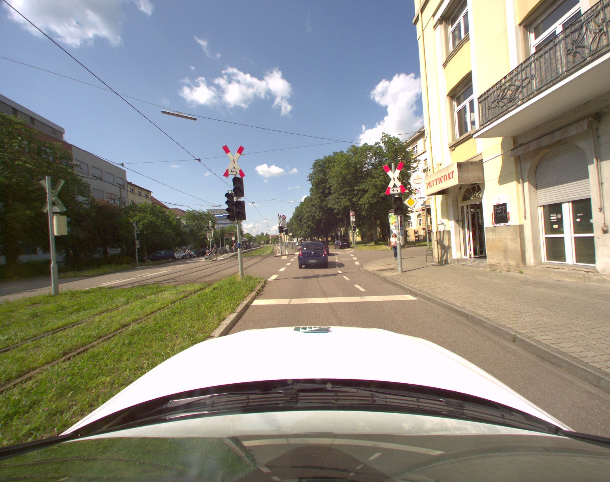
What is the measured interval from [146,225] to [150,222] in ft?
3.53

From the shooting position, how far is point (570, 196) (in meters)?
5.82

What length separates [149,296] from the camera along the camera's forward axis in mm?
7022

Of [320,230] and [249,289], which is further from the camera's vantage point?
[320,230]

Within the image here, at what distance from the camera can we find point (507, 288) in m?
5.51

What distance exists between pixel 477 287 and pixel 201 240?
6899 cm

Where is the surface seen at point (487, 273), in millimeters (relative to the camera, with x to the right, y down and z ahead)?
(5705, 1066, 7295)

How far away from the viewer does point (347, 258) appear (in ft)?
59.0

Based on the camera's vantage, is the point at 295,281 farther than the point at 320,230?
No

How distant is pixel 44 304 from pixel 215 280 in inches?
201

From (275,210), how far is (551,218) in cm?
2439

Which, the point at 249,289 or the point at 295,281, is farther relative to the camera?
the point at 295,281

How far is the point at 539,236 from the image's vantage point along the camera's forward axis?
6.67m

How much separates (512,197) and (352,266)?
787cm

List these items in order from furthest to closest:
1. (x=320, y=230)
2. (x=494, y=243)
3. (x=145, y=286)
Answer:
(x=320, y=230) > (x=145, y=286) > (x=494, y=243)

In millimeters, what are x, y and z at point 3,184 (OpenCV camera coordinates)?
(-21826, -3866, 16269)

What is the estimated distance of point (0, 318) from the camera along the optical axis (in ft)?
19.1

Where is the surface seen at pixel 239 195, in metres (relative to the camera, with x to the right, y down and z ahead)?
(-2.66, -1.67, 8.74)

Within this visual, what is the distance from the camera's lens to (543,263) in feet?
21.5

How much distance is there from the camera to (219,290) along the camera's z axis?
277 inches

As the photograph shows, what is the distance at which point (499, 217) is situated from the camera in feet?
24.7

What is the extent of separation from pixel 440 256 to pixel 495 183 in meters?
4.09

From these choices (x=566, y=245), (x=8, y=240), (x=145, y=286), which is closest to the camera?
(x=566, y=245)
